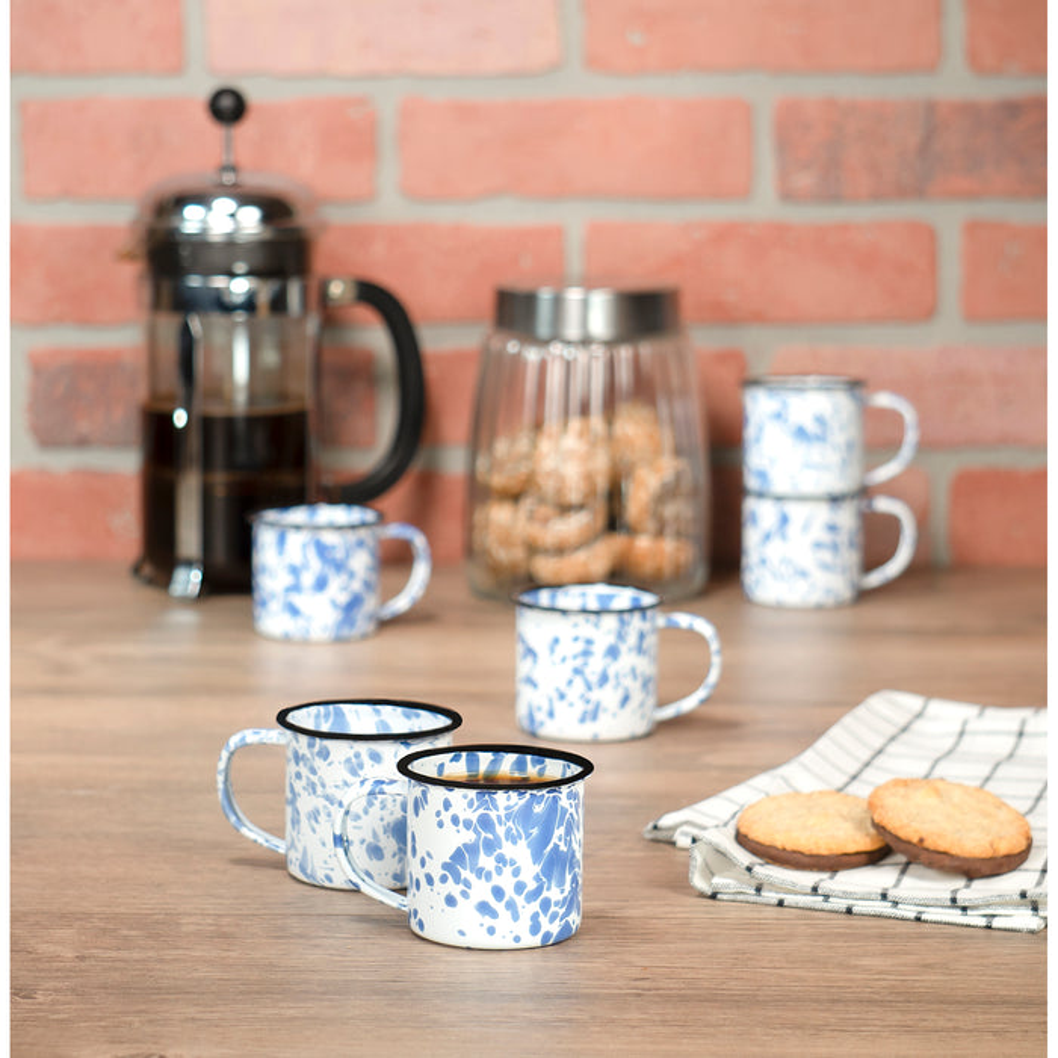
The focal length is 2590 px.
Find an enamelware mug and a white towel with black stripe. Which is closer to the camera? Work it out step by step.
Enamelware mug: at (481, 845), depth ≈ 90.1 cm
White towel with black stripe: at (868, 767), depth ≈ 106.8 cm
Depths: 90.1 < 106.8
Closer: enamelware mug
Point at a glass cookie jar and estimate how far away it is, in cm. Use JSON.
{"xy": [588, 443], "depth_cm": 136.3}
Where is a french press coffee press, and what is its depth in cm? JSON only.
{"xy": [241, 369], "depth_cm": 140.6}
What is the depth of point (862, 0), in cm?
147.7
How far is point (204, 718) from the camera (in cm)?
114.7
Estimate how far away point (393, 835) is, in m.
0.949
